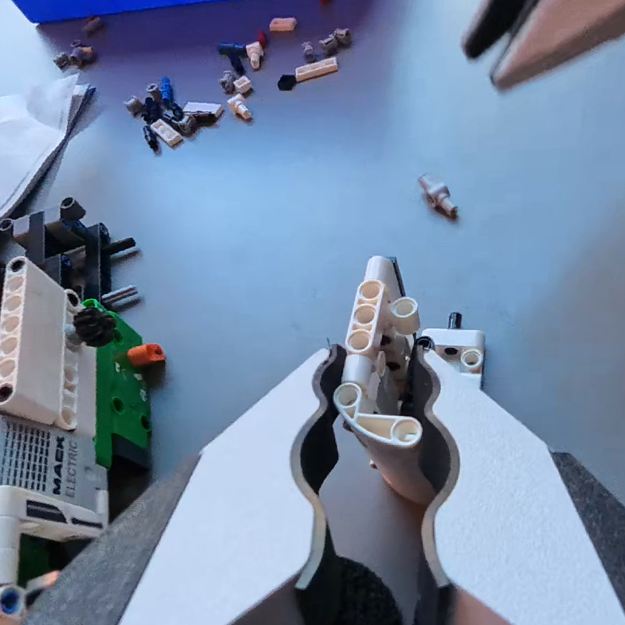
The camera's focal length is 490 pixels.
Query: What distance separates the surface at (277,361) from the camera? Answer in a sentence.
Result: The depth is 20 cm.
Query: What distance separates the surface at (608,187) from the camera? Answer in a sentence.
Result: The depth is 20 cm.
Query: What distance separates the surface at (555,353) from the camera? Answer in a sentence.
Result: The depth is 17 cm.
Query: What distance separates the surface at (169,254) from the camera? Answer in a sentence.
Result: The depth is 26 cm.
